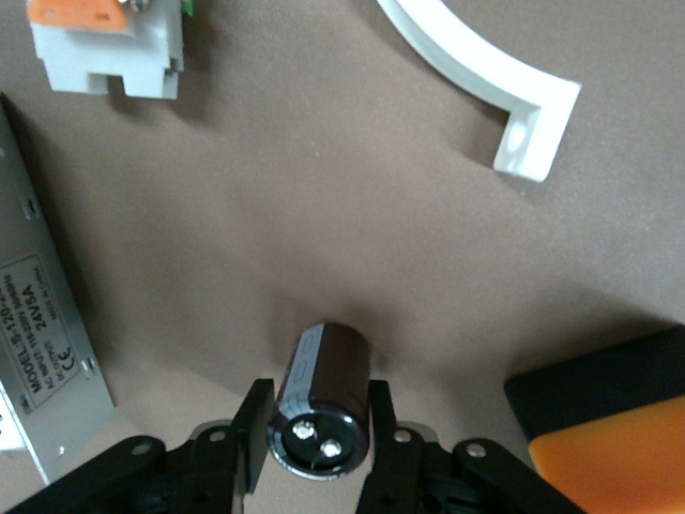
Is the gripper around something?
Yes, its jaws are on either side of a dark brown cylinder.

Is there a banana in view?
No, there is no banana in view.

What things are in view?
Capacitor, metal power supply, curved white handle, white and orange part, black and orange block, black gripper jaws

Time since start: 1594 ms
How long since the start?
It has been 1594 ms since the start.

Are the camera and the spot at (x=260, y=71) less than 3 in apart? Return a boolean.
False

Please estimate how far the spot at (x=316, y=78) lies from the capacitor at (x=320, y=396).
The actual distance between the spot at (x=316, y=78) and the capacitor at (x=320, y=396) is close to 3.7 in.

